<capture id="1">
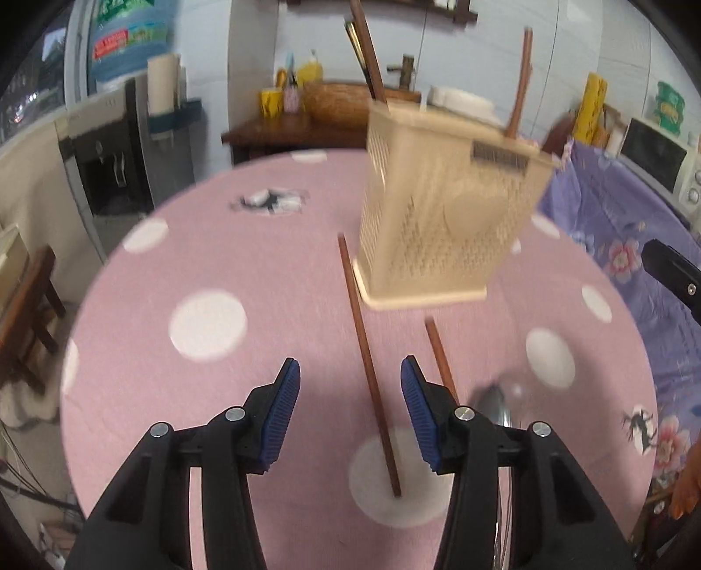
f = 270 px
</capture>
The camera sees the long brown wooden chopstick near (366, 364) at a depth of 19.2 centimetres.
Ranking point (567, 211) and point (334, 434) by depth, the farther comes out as point (567, 211).
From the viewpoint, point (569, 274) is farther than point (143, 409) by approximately 17.3 centimetres.
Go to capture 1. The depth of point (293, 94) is 77.8 centimetres.
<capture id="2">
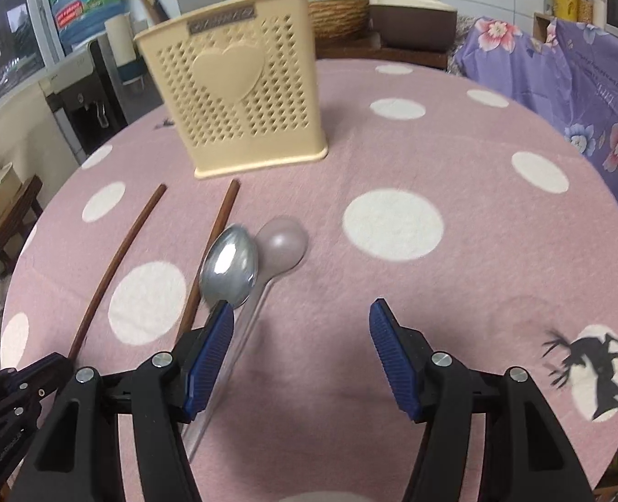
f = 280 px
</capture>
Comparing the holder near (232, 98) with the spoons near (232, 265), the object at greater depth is the holder.
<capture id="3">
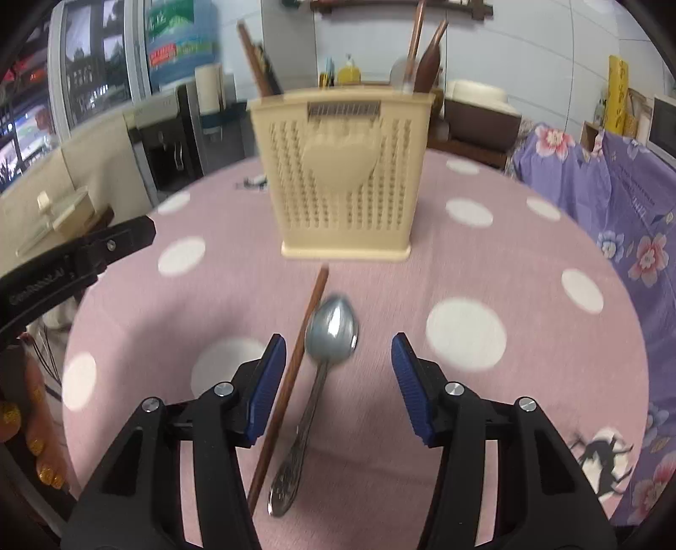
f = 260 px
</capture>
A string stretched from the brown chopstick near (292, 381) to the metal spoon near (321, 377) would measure 2.1 centimetres.
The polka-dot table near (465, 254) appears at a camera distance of 25.7 centimetres.
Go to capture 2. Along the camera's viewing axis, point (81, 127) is 71.3 centimetres out.
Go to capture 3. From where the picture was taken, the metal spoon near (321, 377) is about 16.7 centimetres away.
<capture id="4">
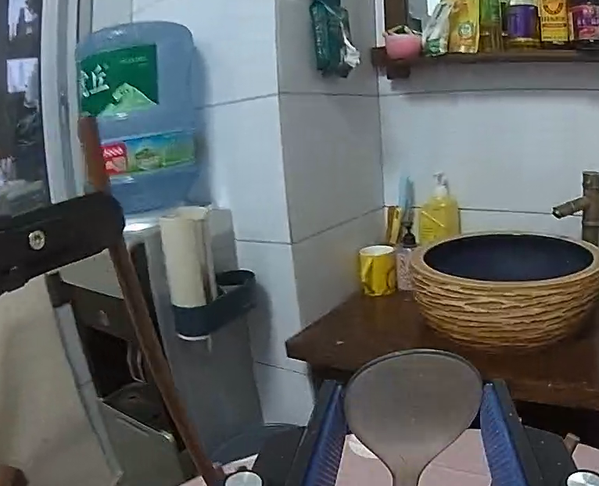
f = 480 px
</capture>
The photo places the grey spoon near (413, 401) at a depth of 11.7 centimetres.
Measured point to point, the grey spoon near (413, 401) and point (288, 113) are 86.6 centimetres apart.
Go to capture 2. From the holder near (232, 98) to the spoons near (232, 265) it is 13.6 centimetres.
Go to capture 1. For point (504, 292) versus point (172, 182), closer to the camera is point (504, 292).
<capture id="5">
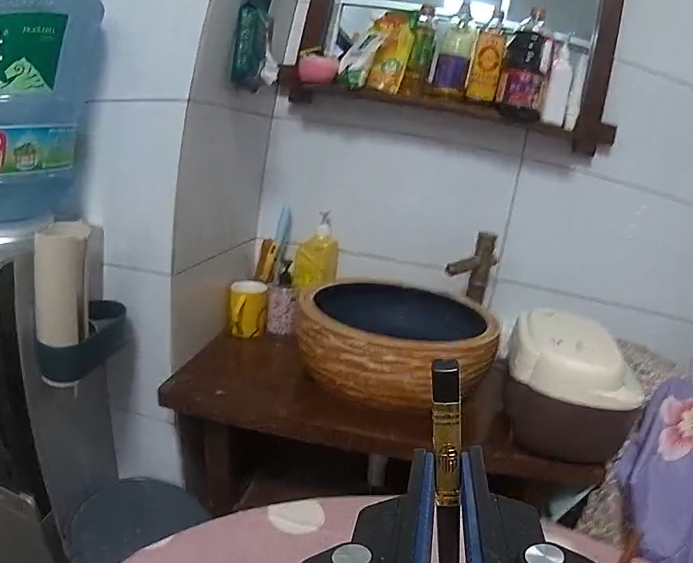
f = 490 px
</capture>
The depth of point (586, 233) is 105.1 centimetres.
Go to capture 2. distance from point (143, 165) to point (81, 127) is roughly 82.9 centimetres
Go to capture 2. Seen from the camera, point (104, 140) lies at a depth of 77.1 centimetres.
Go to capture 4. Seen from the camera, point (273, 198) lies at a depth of 97.0 centimetres.
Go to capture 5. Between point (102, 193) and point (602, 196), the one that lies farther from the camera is point (602, 196).
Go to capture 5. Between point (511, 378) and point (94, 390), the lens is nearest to point (511, 378).
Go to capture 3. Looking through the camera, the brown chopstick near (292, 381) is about 16.5 centimetres away.
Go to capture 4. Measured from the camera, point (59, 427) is 102.3 centimetres away.
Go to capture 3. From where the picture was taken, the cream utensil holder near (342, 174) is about 19.7 centimetres away.
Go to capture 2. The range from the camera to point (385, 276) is 16.4 centimetres.
